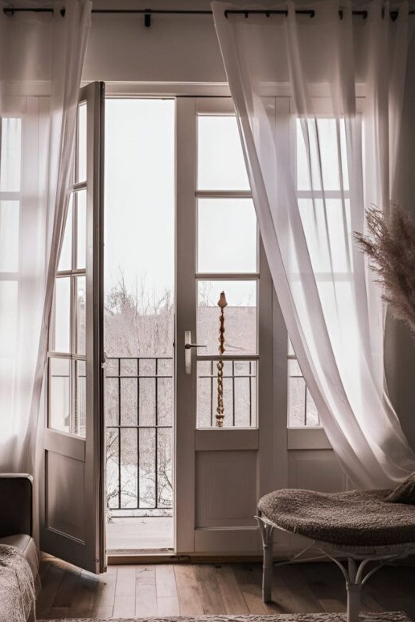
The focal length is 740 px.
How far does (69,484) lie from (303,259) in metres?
1.56

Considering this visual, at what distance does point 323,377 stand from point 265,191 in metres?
0.93

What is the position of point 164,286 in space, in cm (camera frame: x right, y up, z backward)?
(-33, 19, -564)

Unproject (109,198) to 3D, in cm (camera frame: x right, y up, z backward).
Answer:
(-72, 83, -549)

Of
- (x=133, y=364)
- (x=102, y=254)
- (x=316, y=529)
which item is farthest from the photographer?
(x=133, y=364)

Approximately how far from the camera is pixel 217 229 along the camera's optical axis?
3.82 meters

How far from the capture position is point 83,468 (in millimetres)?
3463

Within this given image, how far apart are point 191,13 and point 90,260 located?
1353 millimetres

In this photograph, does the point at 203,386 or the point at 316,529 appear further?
the point at 203,386

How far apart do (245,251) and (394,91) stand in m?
1.06

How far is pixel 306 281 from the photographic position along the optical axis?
3.57m

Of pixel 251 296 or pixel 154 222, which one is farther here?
pixel 154 222

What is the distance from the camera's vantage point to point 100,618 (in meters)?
2.97

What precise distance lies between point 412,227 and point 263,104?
3.07ft

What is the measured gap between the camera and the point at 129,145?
5.45 metres

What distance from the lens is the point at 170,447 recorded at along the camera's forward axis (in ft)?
18.1

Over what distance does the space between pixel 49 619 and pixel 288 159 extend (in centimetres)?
233

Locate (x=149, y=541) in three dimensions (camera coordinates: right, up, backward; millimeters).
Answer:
(-338, -1356, -4345)

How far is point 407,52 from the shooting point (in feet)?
12.3

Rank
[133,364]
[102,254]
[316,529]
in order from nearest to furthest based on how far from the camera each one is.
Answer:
[316,529], [102,254], [133,364]

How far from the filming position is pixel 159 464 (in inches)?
216

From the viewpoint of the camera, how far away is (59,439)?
3.60 metres

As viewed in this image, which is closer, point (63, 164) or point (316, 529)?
point (316, 529)
